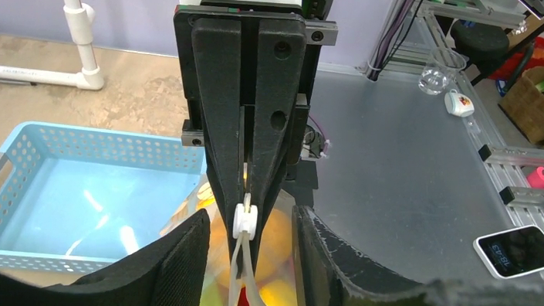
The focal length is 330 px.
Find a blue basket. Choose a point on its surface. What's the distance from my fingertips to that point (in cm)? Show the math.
Where the fingertips would meet: pixel (254, 212), depth ≈ 14.8 cm
Blue basket: pixel (80, 191), depth ≈ 53.8 cm
Ahead = object depth - fingertip depth = 53.8 - 14.8 = 39.0 cm
Right of the fingertips ≈ -30.7 cm
Down from the fingertips ≈ 3.1 cm
Straight-line distance = √(ahead² + right² + down²) = √(39.0² + (-30.7)² + 3.1²) = 49.7 cm
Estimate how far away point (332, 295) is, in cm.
6.4
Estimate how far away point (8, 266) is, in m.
0.442
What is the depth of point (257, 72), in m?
0.152
